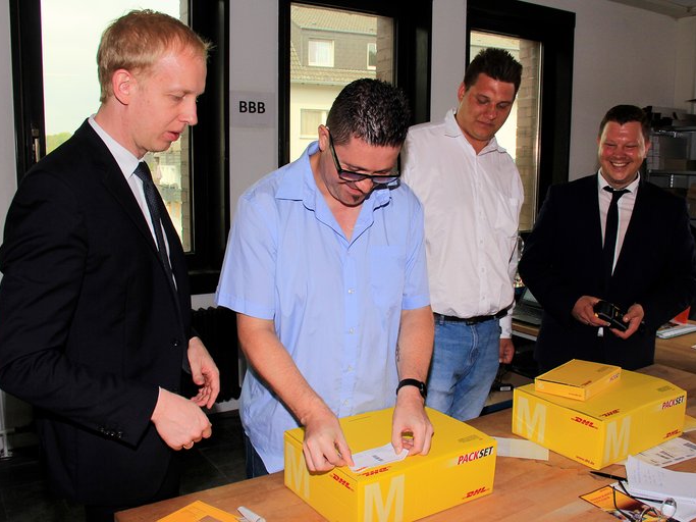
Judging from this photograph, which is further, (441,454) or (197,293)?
(197,293)

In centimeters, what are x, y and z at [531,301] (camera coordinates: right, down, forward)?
(106, 23, 368)

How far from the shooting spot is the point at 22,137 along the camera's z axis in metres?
3.14

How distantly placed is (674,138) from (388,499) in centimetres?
578

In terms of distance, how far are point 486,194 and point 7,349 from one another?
1747 millimetres

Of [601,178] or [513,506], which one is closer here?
[513,506]

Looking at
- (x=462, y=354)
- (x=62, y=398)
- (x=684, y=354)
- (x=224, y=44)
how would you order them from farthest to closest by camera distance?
(x=224, y=44) → (x=684, y=354) → (x=462, y=354) → (x=62, y=398)

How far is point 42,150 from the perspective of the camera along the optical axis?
328cm

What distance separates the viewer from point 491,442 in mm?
1394

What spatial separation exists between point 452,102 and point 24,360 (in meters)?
3.86

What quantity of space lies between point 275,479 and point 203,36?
293cm

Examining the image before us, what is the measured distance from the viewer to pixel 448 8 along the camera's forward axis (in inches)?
175

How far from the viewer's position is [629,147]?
2.43m

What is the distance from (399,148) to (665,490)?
3.19 feet

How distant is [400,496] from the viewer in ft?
4.11

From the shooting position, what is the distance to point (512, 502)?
54.7 inches

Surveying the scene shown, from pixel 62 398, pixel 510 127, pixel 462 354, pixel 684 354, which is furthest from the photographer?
pixel 510 127

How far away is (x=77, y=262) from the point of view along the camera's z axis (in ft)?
3.89

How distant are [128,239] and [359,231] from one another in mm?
554

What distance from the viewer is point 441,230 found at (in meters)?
2.33

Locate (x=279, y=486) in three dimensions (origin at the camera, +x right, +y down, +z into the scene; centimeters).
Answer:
(-15, 50, 142)

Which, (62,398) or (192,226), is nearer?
(62,398)

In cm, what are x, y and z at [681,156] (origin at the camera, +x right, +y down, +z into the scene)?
(316, -99, 602)
